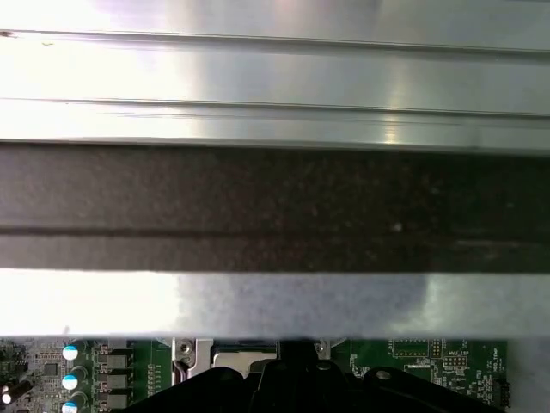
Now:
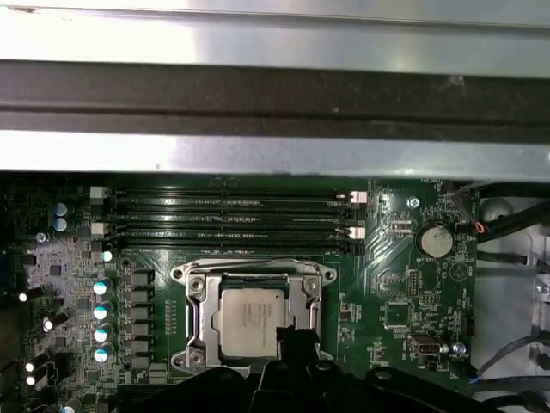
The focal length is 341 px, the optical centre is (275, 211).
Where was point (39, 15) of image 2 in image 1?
[16, 41]
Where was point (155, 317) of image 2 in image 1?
[135, 385]
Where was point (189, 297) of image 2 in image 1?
[176, 362]
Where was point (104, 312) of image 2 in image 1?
[75, 382]
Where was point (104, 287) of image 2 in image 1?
[76, 352]
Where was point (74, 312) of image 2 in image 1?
[40, 380]
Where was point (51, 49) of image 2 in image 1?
[27, 76]
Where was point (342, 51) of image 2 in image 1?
[351, 78]
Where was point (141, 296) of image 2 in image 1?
[119, 361]
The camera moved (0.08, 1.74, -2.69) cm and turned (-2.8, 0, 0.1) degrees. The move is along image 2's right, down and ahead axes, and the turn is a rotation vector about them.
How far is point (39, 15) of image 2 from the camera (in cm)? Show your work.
In image 1: (16, 41)
Lens distortion: small
Corrected for the turn = (16, 41) rotated by (2.8, 0, -0.1) degrees = (9, 20)
Disparity in x = 9 − 39 = -30 px
Pixels from centre = 9 − 275 = -266 px
Depth = (focal length × move right − pixels from centre × move ahead) ÷ disparity = (341 × 0.08 − (-266) × (-2.69)) ÷ (-30) = (27.28 − 715.54) ÷ (-30) = -688.26 ÷ (-30) = 22.9 cm
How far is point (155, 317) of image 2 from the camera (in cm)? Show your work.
In image 1: (135, 385)
Lens distortion: small
Corrected for the turn = (135, 385) rotated by (2.8, 0, -0.1) degrees = (139, 365)
Disparity in y = 365 − 317 = 48 px
Pixels from centre = 365 − 211 = 154 px
Depth = (focal length × move down − pixels from centre × move ahead) ÷ disparity = (341 × 1.74 − 154 × (-2.69)) ÷ 48 = (593.34 − (-414.26)) ÷ 48 = 1007.6 ÷ 48 = 21.0 cm
